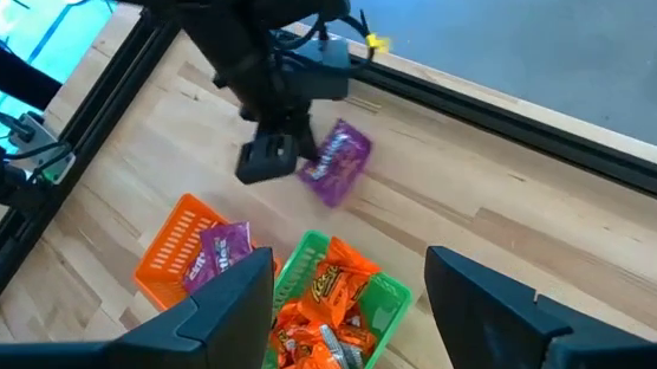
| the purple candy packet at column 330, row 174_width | 5 cm |
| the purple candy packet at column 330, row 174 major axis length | 8 cm |
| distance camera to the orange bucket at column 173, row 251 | 44 cm |
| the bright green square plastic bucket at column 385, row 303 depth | 37 cm |
